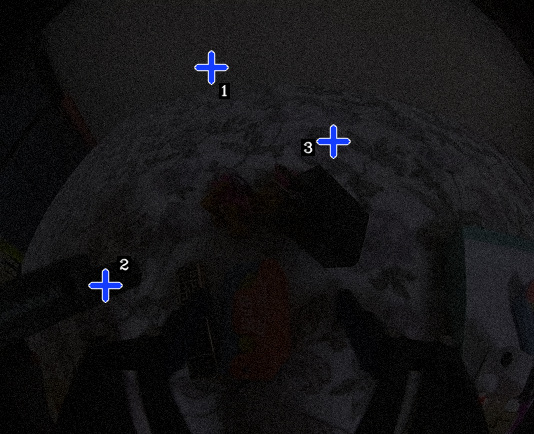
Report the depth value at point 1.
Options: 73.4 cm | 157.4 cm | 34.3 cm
34.3 cm
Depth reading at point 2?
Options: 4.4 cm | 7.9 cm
7.9 cm
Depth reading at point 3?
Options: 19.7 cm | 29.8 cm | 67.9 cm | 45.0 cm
19.7 cm
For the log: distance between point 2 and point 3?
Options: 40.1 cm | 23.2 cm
23.2 cm
